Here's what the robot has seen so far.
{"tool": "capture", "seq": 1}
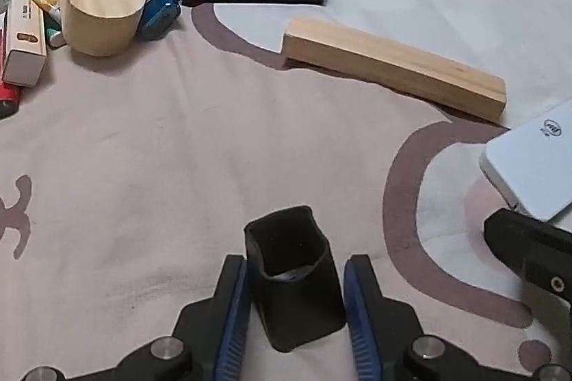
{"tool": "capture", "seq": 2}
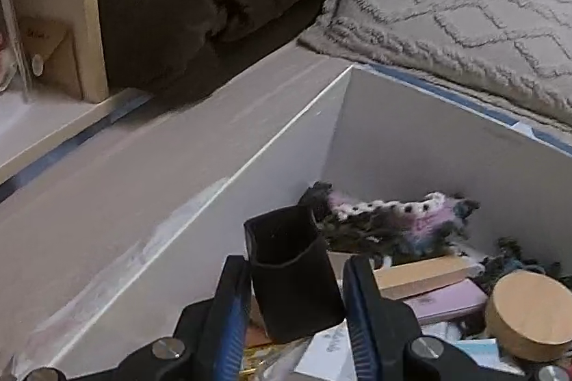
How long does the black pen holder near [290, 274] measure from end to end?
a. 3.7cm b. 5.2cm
a

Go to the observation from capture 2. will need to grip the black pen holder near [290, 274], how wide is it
2.1cm.

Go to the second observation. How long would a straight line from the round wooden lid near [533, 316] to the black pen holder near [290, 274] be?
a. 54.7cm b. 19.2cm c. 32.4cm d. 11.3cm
b

